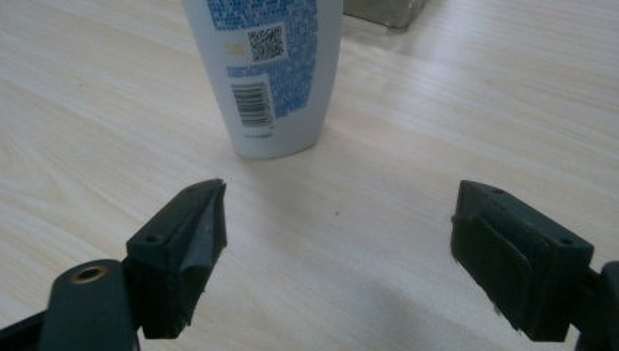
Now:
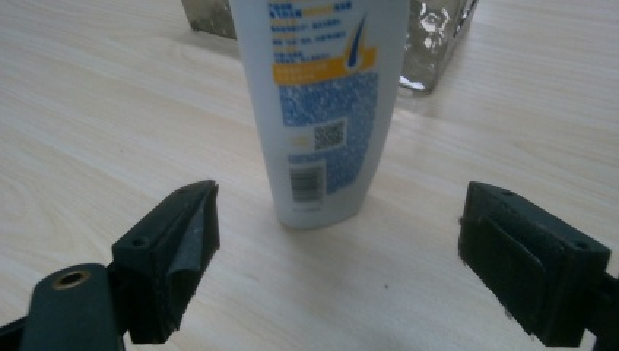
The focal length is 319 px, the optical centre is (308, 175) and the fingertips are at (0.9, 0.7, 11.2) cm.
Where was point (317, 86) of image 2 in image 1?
out of view
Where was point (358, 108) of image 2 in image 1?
[295, 12]
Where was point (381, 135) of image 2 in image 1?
[330, 51]
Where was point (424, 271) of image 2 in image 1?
[378, 200]
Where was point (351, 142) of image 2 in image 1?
[293, 55]
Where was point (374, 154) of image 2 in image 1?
[326, 75]
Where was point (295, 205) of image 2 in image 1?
[245, 130]
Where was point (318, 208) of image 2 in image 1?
[270, 134]
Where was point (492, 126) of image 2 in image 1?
[465, 64]
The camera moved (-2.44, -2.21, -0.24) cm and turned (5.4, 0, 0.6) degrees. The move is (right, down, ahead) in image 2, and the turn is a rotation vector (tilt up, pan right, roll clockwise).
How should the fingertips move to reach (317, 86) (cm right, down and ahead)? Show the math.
Match in image 1: out of view, so can't triangulate
Estimated depth ≈ 10.7 cm
Right of the camera = (x − centre x) × depth ÷ focal length = (317 − 308) × 10.7 ÷ 319 = 0.3 cm
Down from the camera = (y − centre y) × depth ÷ focal length = (86 − 175) × 10.7 ÷ 319 = -3.0 cm
Offset = (right, down, depth) − fingertips = (0.3, -3.0, 10.7) − (0.9, 0.7, 11.2) = (-0.6, -3.7, -0.5) cm
Between the fingers? no
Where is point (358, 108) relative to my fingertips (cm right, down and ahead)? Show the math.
Match in image 1: (295, 12)
Lens distortion: small
With the camera's turn undone = (295, 12) rotated by (-5.4, 0, -0.6) degrees = (294, 48)
Parallax in x = 294 − 358 = -64 px
Pixels from centre = 294 − 308 = -14 px
Depth = (focal length × move right − pixels from centre × move ahead) ÷ parallax = (319 × (-2.44) − (-14) × (-0.24)) ÷ (-64) = (-778.36 − 3.36) ÷ (-64) = -781.72 ÷ (-64) = 12.2 cm
Right of the camera = (x − centre x) × depth ÷ focal length = (358 − 308) × 12.2 ÷ 319 = 1.9 cm
Down from the camera = (y − centre y) × depth ÷ focal length = (108 − 175) × 12.2 ÷ 319 = -2.6 cm
Offset = (right, down, depth) − fingertips = (1.9, -2.6, 12.2) − (0.9, 0.7, 11.2) = (1.0, -3.3, 1.0) cm
Between the fingers? no
